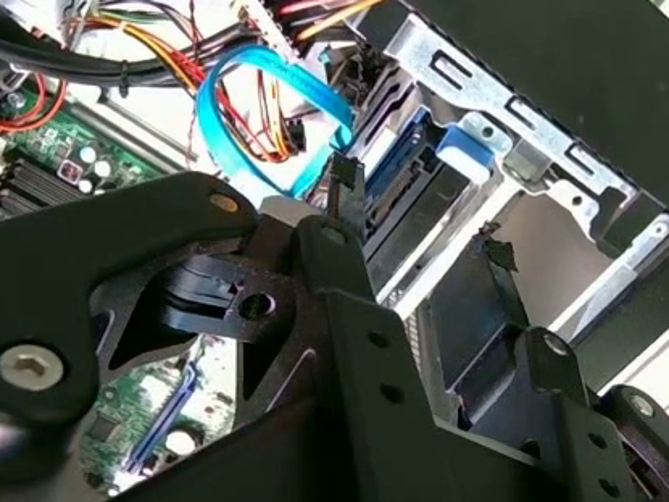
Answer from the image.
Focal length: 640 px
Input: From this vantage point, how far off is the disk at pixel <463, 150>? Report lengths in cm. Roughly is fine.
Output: 18 cm.
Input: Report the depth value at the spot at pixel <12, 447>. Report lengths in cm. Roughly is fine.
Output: 6 cm.
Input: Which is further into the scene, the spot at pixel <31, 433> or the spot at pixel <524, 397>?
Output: The spot at pixel <524, 397>.
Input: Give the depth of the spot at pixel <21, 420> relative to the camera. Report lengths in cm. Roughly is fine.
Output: 6 cm.
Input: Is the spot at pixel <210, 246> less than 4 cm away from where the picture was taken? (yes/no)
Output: No.
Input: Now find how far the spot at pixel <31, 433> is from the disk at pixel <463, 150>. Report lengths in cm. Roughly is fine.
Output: 14 cm.
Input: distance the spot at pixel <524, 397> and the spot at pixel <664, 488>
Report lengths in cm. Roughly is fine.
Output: 3 cm.
